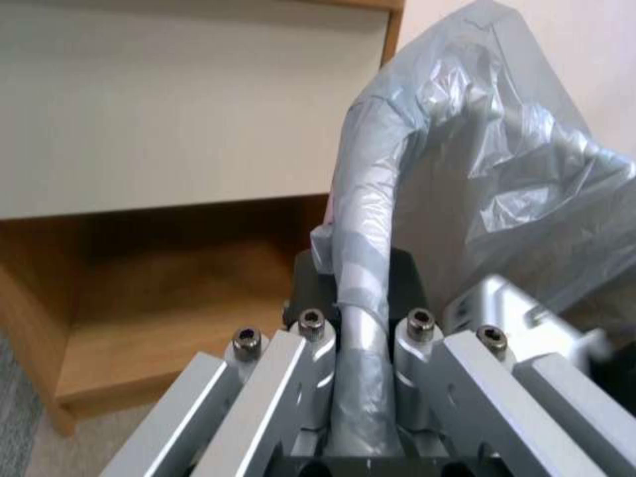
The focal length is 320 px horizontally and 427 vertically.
| range to the garbage bag seen at (x=477, y=133) | 0.115 m |
| the surface at (x=529, y=207) distance from the garbage bag seen at (x=477, y=133) | 0.040 m |
| the surface at (x=529, y=207) observed depth | 0.133 m |
| which farther the surface at (x=586, y=173) or the surface at (x=308, y=63) | The surface at (x=308, y=63) |
| camera range to the surface at (x=408, y=144) | 0.108 m |
| the surface at (x=339, y=83) depth value | 0.302 m |
| line length the surface at (x=339, y=83) to the surface at (x=146, y=342) | 0.376 m |
